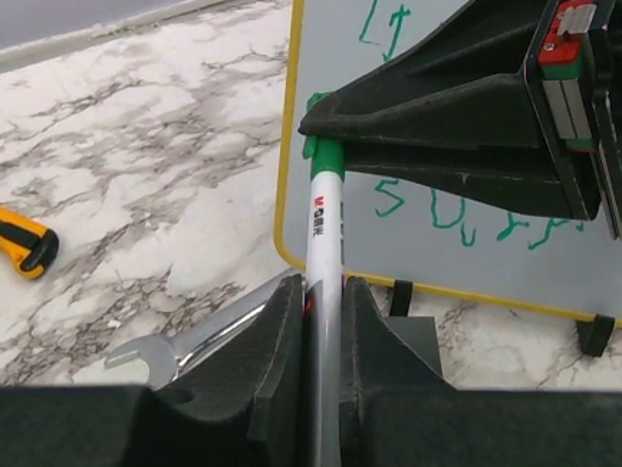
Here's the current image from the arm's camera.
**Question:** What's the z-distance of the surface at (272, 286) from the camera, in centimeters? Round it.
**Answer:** roughly 42 cm

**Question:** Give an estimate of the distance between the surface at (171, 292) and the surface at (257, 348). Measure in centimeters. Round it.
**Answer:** roughly 33 cm

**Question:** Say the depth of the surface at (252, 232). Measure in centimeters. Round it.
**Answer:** roughly 45 cm

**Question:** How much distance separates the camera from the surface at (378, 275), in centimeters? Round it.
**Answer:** roughly 40 cm

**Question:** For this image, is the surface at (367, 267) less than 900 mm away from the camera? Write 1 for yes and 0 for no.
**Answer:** 1

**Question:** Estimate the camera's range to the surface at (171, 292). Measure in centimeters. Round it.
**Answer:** roughly 41 cm

